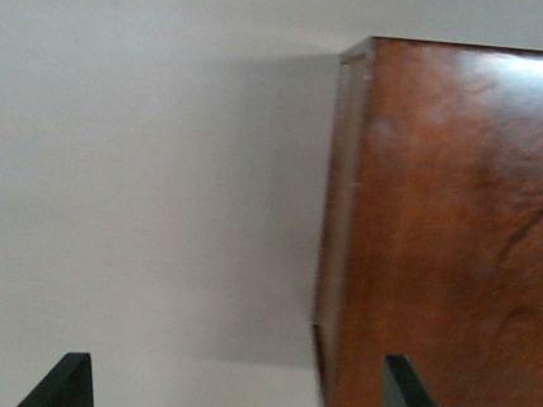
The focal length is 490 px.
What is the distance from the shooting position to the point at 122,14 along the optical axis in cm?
56.3

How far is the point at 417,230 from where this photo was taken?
1.298ft

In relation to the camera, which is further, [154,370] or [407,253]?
[154,370]

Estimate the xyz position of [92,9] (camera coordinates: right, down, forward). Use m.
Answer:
(-0.208, -0.225, 0.562)

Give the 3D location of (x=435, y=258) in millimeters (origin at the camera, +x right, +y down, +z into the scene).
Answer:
(133, 45, 400)

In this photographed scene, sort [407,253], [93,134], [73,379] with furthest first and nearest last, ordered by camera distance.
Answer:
[93,134], [407,253], [73,379]

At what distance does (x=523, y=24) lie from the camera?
55.3cm

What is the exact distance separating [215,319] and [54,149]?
29.6 centimetres

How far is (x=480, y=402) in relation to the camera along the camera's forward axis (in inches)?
16.87

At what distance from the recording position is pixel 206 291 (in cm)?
63.9

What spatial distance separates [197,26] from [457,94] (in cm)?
32.1

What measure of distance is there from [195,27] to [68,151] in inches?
8.57

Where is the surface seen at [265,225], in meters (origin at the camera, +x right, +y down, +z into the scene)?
(-0.008, 0.027, 0.616)

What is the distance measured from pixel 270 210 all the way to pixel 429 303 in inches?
9.95

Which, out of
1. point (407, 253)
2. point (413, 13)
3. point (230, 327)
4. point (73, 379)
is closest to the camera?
point (73, 379)

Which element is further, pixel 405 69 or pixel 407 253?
pixel 407 253

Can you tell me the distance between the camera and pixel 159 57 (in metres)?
0.57

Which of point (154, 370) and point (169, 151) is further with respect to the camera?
point (154, 370)

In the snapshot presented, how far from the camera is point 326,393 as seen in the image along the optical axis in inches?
18.09

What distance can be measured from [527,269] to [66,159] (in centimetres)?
51.4

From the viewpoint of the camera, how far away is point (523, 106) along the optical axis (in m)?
0.37

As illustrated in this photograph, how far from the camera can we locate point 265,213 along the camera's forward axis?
61.3cm

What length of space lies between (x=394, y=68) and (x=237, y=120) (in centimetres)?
25.7
